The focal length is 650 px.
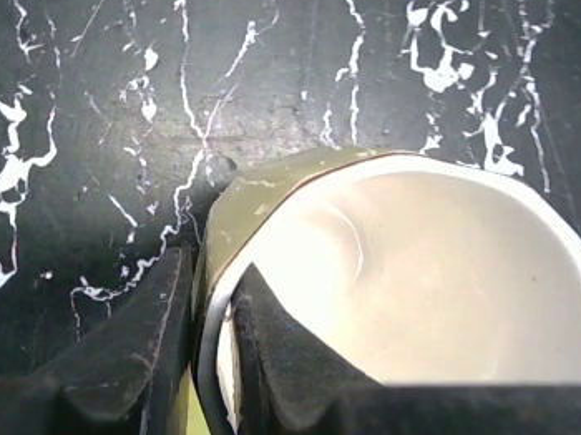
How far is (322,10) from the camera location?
0.29 meters

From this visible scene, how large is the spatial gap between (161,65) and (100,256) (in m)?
0.09

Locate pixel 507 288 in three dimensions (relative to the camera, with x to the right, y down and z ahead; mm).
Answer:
(47, 15, 150)

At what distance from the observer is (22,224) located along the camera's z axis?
0.26m

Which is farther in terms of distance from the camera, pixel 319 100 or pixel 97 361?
pixel 319 100

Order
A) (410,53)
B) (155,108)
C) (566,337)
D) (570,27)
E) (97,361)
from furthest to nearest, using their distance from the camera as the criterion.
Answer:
(570,27), (410,53), (155,108), (566,337), (97,361)

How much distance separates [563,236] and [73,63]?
0.682 ft

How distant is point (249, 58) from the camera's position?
0.28 m

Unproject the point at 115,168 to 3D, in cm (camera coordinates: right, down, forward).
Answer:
(-7.5, -2.1, 27.1)

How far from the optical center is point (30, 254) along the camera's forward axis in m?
0.26

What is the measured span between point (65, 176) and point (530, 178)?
0.704ft

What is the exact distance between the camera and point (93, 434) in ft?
0.14

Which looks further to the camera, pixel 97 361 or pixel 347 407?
pixel 97 361

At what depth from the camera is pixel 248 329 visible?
10.1 cm

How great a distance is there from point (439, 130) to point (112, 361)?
0.812ft

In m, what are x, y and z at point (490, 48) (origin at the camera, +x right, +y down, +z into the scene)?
(0.093, -0.079, 0.314)

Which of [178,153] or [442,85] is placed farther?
[442,85]

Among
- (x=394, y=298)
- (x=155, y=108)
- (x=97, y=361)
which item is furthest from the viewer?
(x=155, y=108)

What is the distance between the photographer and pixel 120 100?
0.27 metres

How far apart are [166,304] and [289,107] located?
191mm

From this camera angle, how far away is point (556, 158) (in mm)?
324

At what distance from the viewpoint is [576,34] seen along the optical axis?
32.6cm

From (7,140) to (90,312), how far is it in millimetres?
80
